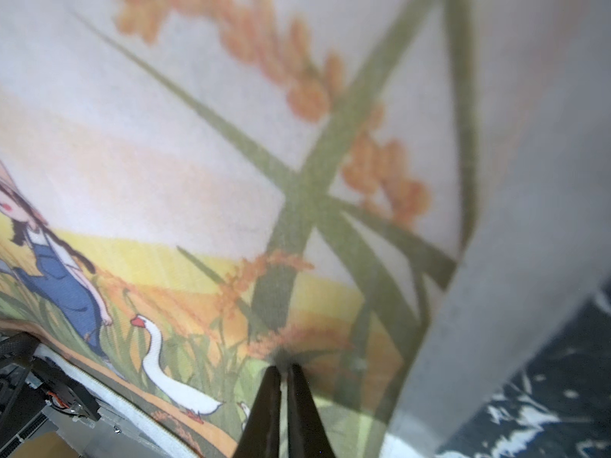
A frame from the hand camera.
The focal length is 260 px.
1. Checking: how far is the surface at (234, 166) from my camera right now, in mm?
Roughly 58 mm from the viewpoint.
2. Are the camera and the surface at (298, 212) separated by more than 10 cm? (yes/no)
no
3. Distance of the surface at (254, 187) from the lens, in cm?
6.0 cm from the camera.
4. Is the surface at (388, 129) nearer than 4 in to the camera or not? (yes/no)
yes
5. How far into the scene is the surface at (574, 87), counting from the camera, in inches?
Approximately 1.6 in.
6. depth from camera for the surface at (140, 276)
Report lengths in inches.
About 3.7 in from the camera.
